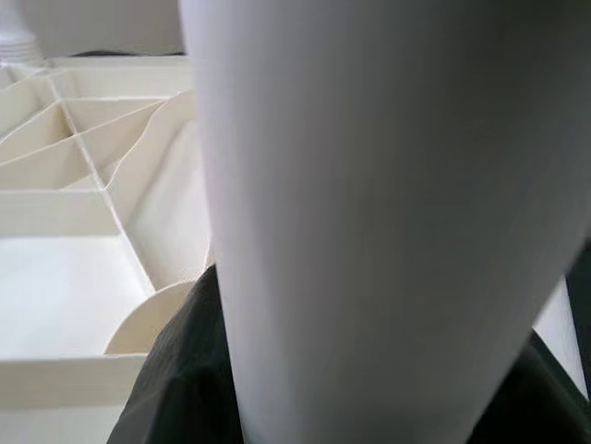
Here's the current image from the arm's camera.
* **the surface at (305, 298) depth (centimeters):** 5
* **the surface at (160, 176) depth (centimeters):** 28
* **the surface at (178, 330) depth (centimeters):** 6
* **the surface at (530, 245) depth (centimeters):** 5
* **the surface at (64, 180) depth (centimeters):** 26
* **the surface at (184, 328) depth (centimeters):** 6
